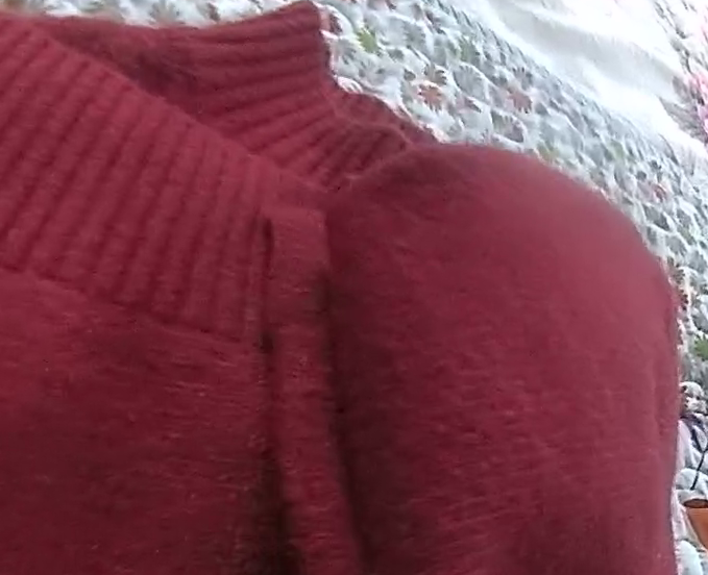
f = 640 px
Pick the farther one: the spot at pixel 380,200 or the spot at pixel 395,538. the spot at pixel 380,200
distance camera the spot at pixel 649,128 36.4 cm
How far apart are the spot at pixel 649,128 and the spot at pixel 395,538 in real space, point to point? 34.8 cm
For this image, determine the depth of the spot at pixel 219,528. 11.4 cm
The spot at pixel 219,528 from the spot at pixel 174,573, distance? 1.3 cm
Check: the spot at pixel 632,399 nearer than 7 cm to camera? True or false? false
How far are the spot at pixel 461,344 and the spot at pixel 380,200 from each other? 4.0 cm
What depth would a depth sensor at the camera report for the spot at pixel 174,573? 10.5 cm
